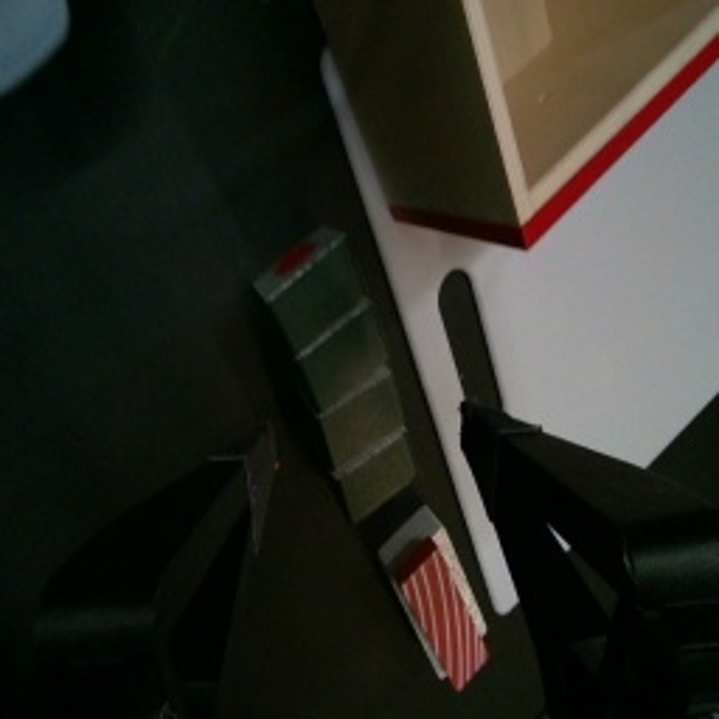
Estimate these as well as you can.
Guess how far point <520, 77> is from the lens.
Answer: It's 20.8 centimetres away.
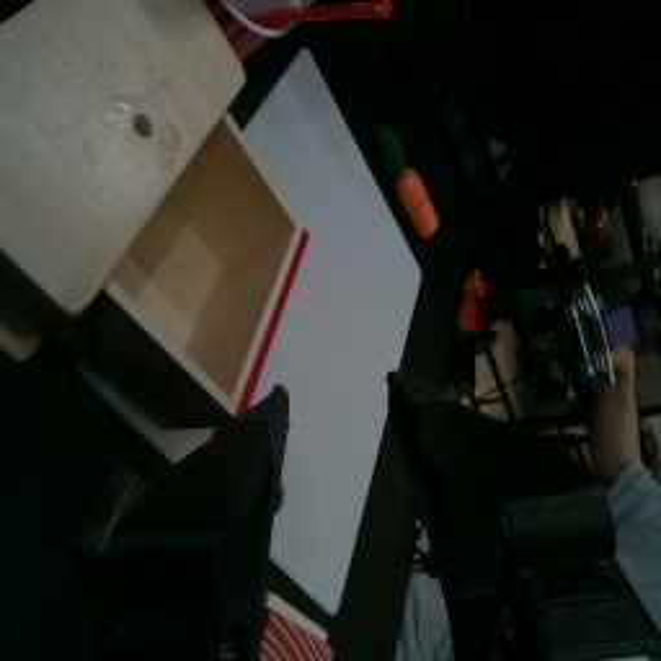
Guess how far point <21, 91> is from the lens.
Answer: It's 14.4 centimetres away.
